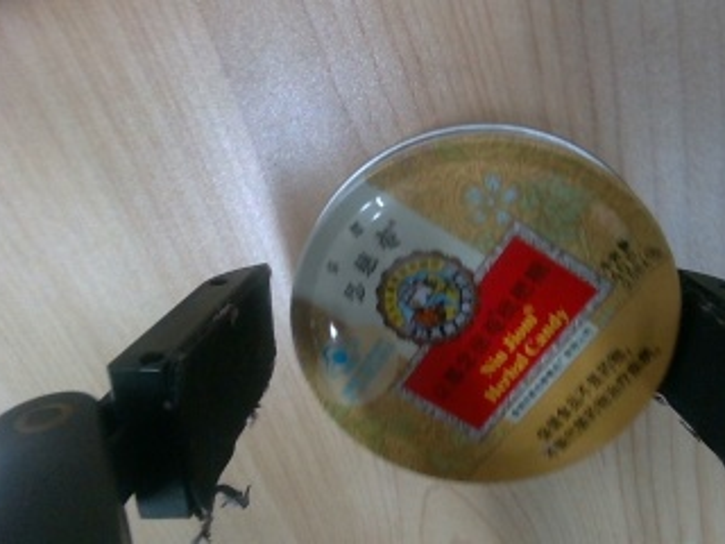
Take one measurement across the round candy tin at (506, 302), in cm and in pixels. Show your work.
True size ≈ 6.3 cm
Edge pixels: (293, 302), (678, 302)
Apparent size = 678 − 293 = 385 px
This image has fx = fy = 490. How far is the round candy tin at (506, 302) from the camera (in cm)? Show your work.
Depth = focal length × true size ÷ apparent size = 490 × 6.3 ÷ 385 = 8.0 cm
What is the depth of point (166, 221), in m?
0.11
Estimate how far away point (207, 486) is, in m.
0.07
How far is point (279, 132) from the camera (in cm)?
10.2
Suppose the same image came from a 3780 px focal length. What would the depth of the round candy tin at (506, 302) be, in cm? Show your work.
Depth = focal length × true size ÷ apparent size = 3780 × 6.3 ÷ 385 = 61.9 cm
